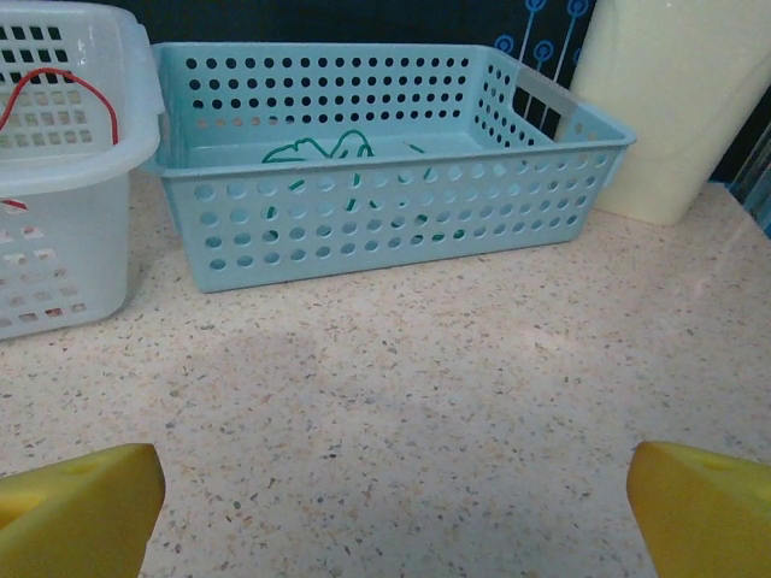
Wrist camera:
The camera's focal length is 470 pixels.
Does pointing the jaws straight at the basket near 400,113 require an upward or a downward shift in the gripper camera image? Aiming the end effector at the basket near 400,113 requires, in the camera image, a move up.
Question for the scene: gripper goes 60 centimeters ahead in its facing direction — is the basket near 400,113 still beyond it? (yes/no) no
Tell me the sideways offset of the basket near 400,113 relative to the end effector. Taken left-right from the claw, the basket near 400,113 is located 0.9 centimeters to the right.
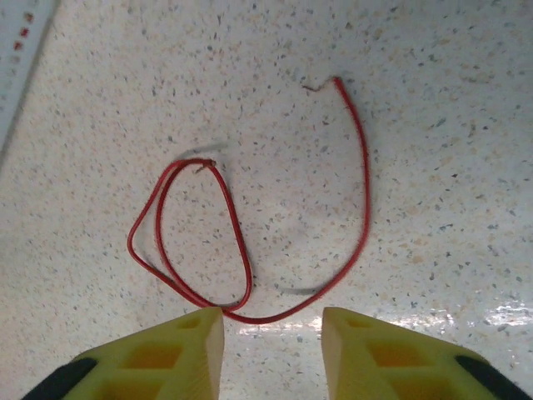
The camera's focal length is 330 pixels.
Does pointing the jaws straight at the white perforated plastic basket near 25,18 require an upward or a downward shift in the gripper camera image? Aiming the end effector at the white perforated plastic basket requires, in the camera image, a move up.
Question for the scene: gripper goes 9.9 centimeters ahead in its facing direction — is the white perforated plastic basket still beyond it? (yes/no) yes
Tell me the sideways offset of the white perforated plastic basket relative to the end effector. Taken left-right from the claw, the white perforated plastic basket is located 16.0 centimeters to the left.
